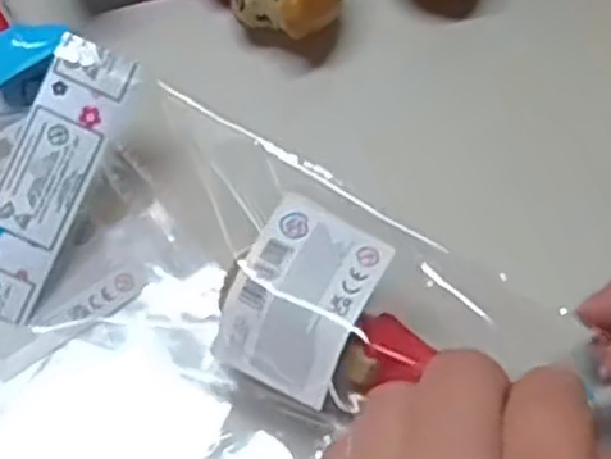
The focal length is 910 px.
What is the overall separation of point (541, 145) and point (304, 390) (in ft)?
0.505

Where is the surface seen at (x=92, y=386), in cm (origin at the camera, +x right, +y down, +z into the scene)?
(-7.2, 5.3, 30.9)

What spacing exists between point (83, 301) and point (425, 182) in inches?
5.40

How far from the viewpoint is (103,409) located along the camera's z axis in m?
0.307

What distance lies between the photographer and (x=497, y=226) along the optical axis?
1.154ft

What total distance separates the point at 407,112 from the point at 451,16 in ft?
0.180

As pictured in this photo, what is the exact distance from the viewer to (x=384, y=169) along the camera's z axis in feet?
1.162

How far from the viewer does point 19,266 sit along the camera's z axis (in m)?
0.313

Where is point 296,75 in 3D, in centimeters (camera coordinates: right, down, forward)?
(-0.4, -6.3, 36.9)

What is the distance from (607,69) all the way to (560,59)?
20mm

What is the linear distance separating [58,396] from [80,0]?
170 mm

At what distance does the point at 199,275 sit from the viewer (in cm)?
32.9

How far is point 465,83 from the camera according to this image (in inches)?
14.60

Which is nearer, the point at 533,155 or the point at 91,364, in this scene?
the point at 91,364

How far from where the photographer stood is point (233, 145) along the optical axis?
1.019ft

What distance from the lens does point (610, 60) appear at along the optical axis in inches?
14.69

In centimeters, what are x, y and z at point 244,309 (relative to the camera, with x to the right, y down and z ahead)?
(-1.9, 2.5, 28.3)

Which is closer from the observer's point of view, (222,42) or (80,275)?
(80,275)

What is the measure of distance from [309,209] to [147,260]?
7.2 cm

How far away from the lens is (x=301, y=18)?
347mm

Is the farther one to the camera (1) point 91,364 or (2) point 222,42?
(2) point 222,42
